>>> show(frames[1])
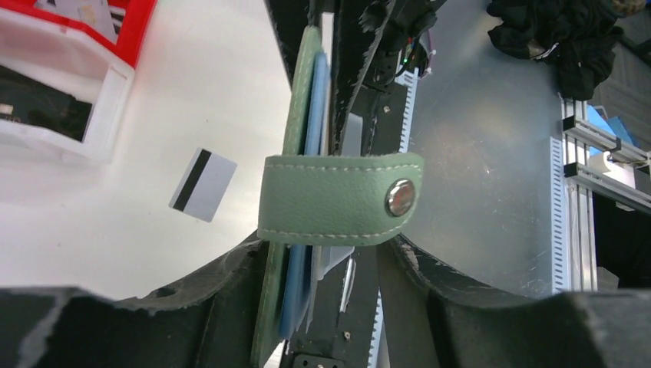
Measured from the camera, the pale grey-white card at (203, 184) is 419 mm away.
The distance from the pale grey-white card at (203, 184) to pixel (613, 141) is 874 mm.
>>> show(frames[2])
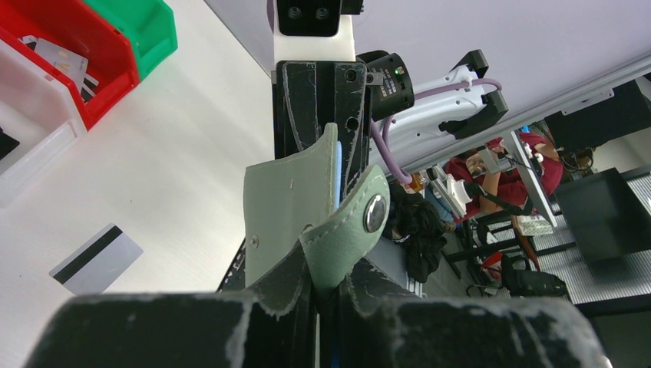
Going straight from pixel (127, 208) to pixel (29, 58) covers 193 mm.
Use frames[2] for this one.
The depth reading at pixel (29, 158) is 337 mm.
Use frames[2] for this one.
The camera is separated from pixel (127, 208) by 436 mm.
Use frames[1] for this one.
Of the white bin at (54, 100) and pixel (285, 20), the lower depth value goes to pixel (285, 20).
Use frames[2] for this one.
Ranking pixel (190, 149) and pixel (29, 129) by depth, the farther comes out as pixel (190, 149).
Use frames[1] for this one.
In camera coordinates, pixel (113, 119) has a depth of 371 mm.
